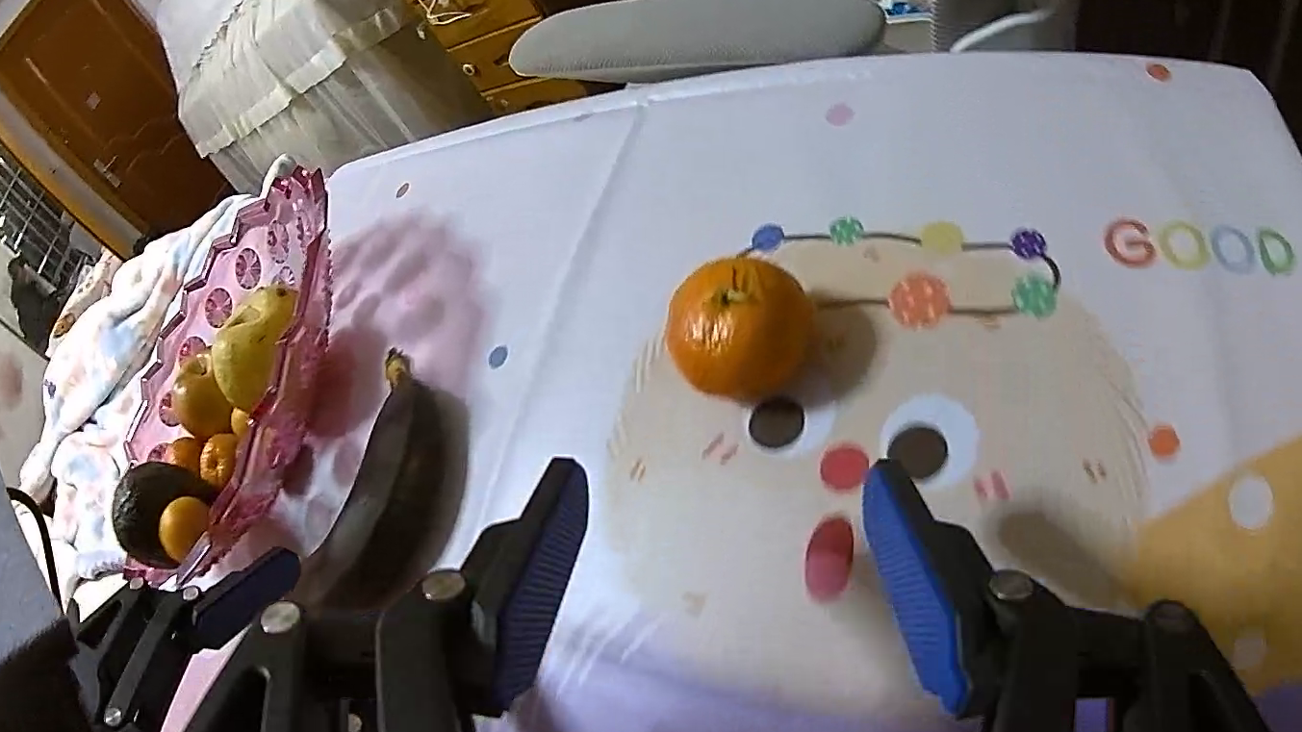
Next: the orange @ (741, 319) or the pink fruit bowl, which is closer to the camera? Answer in JSON. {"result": "orange"}
narrower than 0.02 metres, the orange @ (741, 319)? Answer in JSON. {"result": false}
